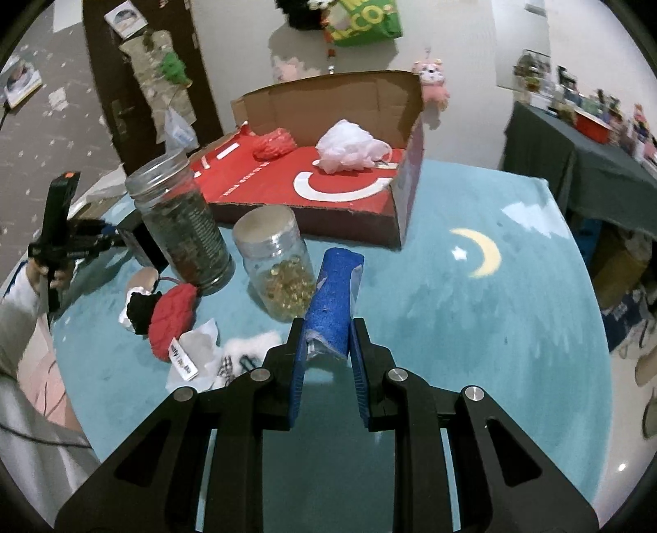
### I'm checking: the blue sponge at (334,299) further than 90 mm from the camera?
yes

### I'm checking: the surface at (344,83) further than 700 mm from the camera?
no

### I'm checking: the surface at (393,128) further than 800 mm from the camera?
no

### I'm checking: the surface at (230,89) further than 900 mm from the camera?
yes

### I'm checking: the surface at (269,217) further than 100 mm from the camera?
yes

